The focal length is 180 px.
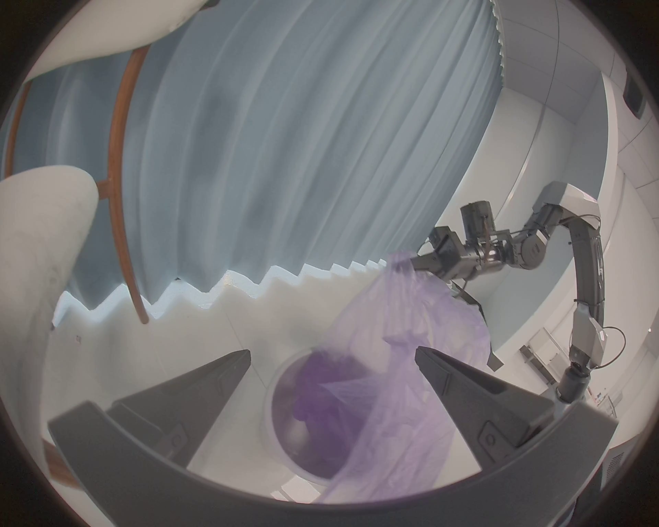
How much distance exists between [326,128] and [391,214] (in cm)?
67.4

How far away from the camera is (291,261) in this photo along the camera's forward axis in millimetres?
778

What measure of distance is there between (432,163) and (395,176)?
0.430 meters

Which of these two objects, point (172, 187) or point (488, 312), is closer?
point (172, 187)

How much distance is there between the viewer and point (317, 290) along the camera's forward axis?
2.907ft

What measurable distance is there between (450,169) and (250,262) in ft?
5.347

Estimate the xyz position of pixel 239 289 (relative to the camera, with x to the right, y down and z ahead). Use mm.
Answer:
(-342, 97, 629)

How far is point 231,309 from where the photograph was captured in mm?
544

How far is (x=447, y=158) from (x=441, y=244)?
1.296m

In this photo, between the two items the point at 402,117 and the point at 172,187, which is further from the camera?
the point at 402,117

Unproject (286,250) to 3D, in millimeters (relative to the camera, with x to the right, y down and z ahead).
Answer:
(-179, -54, 726)

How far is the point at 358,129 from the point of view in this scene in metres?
0.519

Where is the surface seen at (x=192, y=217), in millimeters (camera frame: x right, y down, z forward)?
(-381, -129, 410)

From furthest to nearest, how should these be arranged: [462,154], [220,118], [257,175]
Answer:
[462,154], [257,175], [220,118]

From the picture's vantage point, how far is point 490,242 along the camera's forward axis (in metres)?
0.235

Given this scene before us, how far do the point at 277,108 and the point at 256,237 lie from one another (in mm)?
396

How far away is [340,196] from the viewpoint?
687mm

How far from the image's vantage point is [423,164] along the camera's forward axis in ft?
2.938

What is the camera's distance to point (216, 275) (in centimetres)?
53.5

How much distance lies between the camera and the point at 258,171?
445mm

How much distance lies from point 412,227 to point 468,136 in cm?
98.2

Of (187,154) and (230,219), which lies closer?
(187,154)

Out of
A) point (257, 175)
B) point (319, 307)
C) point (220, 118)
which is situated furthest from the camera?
point (319, 307)
